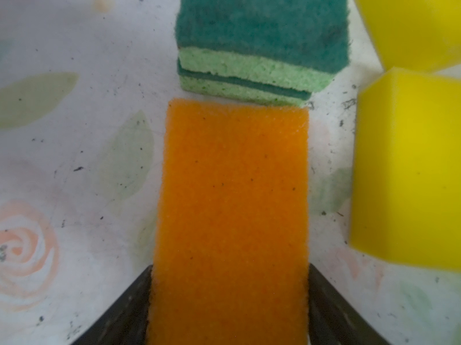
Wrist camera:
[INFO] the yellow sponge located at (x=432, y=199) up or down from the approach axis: up
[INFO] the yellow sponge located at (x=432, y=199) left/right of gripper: right
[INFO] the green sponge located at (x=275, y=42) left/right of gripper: right
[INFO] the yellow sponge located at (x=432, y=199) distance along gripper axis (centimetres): 0.8
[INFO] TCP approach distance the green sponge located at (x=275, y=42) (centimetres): 2.7
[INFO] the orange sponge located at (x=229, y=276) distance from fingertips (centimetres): 1.3
